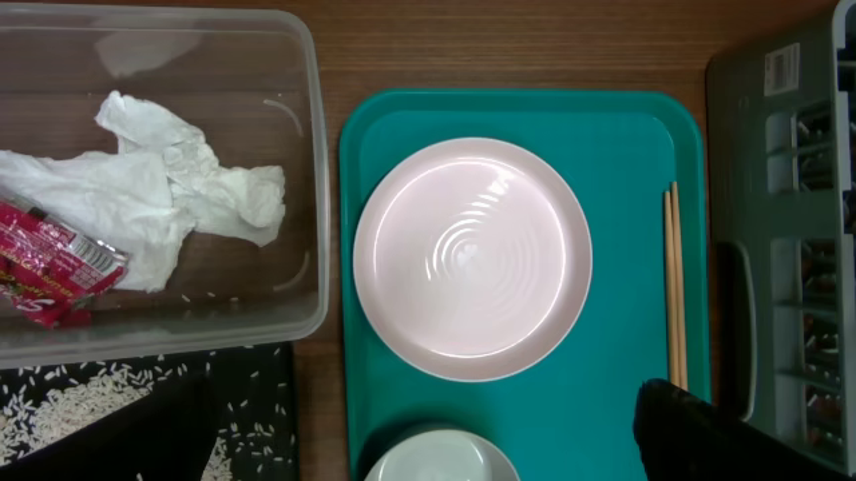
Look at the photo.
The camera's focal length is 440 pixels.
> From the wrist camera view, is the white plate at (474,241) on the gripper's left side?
no
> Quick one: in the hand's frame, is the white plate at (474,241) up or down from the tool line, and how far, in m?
down 0.080
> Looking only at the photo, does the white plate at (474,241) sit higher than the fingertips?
yes
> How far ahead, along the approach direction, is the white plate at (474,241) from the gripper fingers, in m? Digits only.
0.242
